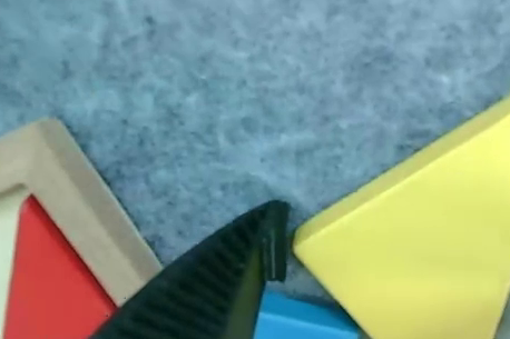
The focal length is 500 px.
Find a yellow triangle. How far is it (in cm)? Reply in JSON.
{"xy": [419, 251], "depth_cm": 10.9}
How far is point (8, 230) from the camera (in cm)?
11.8
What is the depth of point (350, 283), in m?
0.11
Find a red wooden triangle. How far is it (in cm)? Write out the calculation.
Pixel: (57, 303)
Edges: (11, 283), (108, 296)
Size in the image = sqrt((108 - 11)^2 + (296 - 283)^2) = 98 px
Real size ≈ 2.2 cm
Depth = focal length * real size / size in the image = 500 * 2.2 / 98 = 11.2 cm
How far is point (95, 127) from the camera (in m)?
0.11
